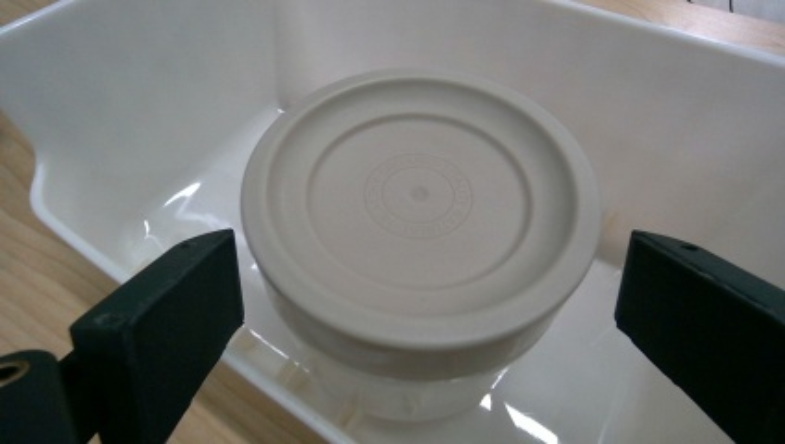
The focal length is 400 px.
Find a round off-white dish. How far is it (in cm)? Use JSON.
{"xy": [421, 206], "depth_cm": 9.2}
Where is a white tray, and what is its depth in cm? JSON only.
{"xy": [149, 86], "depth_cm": 16.4}
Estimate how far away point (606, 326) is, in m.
0.160
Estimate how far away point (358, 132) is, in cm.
10.5
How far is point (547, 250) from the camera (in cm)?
8.2
